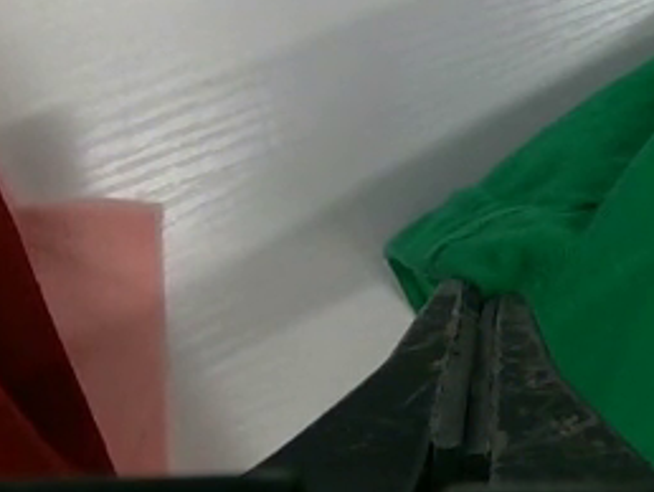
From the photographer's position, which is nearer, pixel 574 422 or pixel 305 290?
pixel 574 422

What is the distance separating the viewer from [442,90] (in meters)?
0.24

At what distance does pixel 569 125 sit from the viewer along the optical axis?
23.9 centimetres

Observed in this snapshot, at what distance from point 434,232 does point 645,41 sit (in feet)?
0.24

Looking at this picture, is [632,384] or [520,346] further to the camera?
[632,384]

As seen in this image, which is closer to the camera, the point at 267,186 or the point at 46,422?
the point at 46,422

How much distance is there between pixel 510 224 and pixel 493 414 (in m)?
0.15

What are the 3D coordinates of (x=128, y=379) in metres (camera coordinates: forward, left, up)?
(0.245, 0.045, -0.031)

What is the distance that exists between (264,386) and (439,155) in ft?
0.23

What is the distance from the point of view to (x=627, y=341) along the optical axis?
247 mm

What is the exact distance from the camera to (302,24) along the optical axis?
0.784 feet

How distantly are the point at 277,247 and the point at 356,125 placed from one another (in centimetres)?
3.5

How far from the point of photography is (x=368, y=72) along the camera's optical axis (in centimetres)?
24.1

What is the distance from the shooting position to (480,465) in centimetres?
8.1

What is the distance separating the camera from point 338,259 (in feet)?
0.81

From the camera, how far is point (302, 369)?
252mm

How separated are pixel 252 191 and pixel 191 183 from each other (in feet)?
0.05

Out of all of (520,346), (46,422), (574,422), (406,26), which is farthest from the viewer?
(406,26)

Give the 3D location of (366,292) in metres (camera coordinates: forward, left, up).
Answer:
(0.249, -0.010, -0.011)

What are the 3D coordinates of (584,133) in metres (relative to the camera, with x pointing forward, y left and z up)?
(0.238, -0.063, 0.028)

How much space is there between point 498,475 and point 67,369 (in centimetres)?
15.2

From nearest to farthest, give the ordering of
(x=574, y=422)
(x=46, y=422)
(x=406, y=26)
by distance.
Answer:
(x=574, y=422) < (x=46, y=422) < (x=406, y=26)

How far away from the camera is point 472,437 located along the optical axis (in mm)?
88
